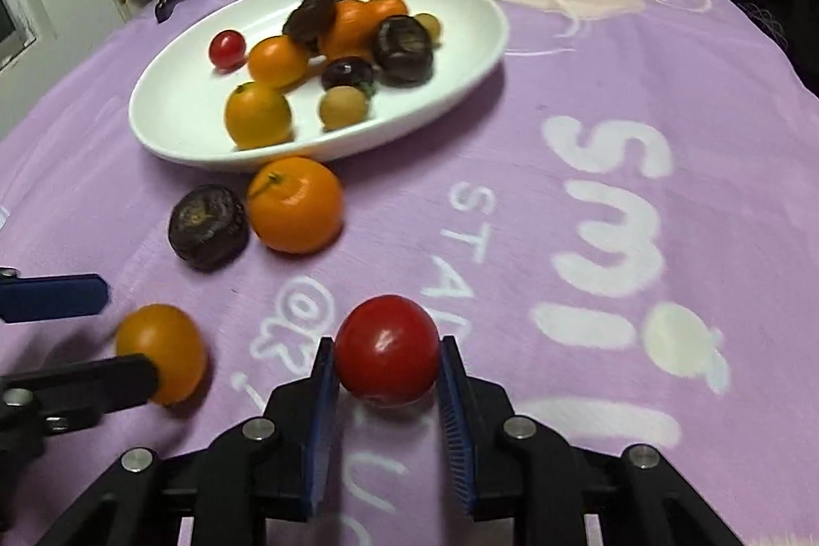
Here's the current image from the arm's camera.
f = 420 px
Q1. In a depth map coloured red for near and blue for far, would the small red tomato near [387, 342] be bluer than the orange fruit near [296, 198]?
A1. no

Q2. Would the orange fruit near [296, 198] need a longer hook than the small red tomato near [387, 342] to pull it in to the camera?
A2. yes

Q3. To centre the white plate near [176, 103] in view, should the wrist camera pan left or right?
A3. left

